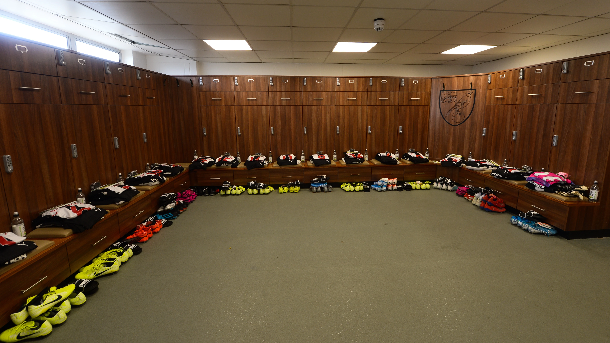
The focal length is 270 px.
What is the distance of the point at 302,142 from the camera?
20.7 ft

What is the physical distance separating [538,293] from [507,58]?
542 cm

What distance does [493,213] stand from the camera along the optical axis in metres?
4.32

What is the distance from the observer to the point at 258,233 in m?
3.67

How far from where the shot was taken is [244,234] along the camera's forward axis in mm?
3635

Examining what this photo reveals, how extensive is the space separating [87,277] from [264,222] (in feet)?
6.87

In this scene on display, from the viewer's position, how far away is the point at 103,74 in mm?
3559

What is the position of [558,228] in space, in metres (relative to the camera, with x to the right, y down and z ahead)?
(3.28, 0.74, 3.51)

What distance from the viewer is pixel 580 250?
313cm

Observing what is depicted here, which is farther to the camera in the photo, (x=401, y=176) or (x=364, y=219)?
(x=401, y=176)

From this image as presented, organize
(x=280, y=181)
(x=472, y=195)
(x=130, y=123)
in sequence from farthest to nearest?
(x=280, y=181) → (x=472, y=195) → (x=130, y=123)

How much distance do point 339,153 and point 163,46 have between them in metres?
4.11

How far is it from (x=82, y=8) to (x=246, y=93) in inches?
125

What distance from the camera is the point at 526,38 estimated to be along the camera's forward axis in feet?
14.0

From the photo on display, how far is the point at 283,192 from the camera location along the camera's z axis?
5582mm

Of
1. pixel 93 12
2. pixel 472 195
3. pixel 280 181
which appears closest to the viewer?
pixel 93 12

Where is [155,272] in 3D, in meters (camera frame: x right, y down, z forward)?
(-1.51, 1.02, 2.76)

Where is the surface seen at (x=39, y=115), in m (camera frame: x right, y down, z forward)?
(-2.64, -0.56, 2.70)

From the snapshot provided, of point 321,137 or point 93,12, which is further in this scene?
point 321,137

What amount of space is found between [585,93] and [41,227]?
6.45 metres

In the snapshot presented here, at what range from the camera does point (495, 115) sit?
205 inches

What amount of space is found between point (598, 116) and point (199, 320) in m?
5.12
